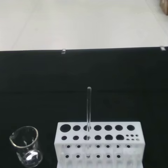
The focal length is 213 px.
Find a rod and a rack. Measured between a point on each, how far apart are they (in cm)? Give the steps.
Rod: pixel (88, 115), depth ≈ 51.3 cm
Rack: pixel (99, 144), depth ≈ 53.6 cm
Offset in the image plane ≈ 7.9 cm
Depth offset = 53.6 - 51.3 = 2.3 cm
Straight-line distance = sqrt(offset in the image plane^2 + depth offset^2) = sqrt(7.9^2 + 2.3^2) = 8.2 cm
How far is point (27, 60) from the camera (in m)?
1.02
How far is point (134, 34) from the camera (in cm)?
275.4
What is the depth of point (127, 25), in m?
2.99
